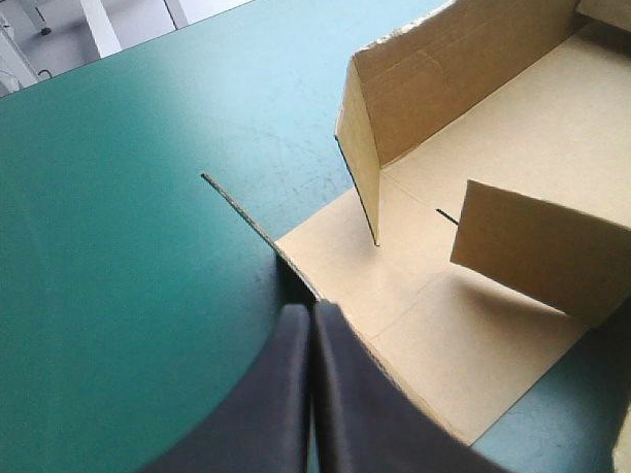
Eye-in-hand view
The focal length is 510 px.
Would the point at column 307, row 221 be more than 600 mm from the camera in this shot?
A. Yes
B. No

B. No

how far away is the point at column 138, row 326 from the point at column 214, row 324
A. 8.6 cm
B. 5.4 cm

B. 5.4 cm

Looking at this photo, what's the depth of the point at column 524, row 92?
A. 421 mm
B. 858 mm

A. 421 mm

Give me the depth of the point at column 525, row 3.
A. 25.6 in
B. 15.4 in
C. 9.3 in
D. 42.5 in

B. 15.4 in

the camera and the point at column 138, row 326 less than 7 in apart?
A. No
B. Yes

A. No

